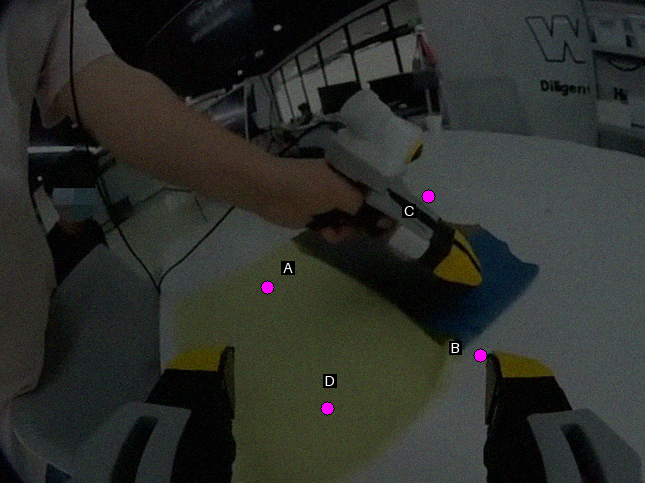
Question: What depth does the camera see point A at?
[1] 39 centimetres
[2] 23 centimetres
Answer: [1]

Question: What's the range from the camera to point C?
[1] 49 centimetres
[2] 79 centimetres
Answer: [1]

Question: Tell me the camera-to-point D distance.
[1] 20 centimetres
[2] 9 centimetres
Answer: [1]

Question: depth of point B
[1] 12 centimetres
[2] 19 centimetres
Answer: [2]

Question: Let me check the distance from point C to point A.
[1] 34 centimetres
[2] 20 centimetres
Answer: [1]

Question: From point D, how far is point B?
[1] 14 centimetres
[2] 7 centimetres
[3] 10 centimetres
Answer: [1]

